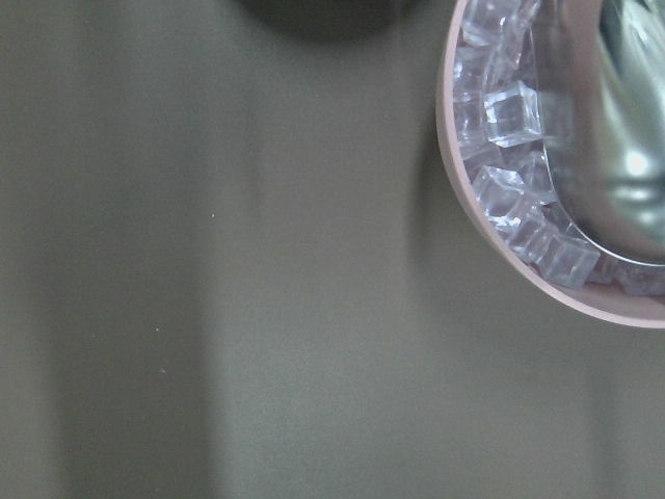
Range to the surface at (191, 222), in cm? -> 28.1 cm
Range to the surface at (27, 232), in cm? -> 27.3 cm
Range to the surface at (218, 155), in cm? -> 27.8 cm
